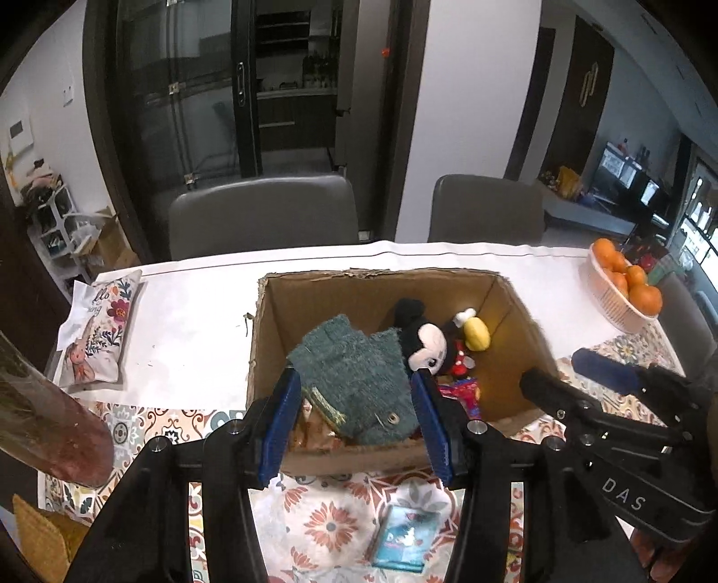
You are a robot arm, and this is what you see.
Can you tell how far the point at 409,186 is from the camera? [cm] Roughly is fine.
about 129 centimetres

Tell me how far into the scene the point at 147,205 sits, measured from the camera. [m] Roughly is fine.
about 1.17 metres

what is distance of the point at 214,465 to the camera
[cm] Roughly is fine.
about 6 centimetres

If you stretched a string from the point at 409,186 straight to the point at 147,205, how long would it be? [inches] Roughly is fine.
about 58 inches

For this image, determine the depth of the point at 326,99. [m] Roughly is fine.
about 2.31 metres

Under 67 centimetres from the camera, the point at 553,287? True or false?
true

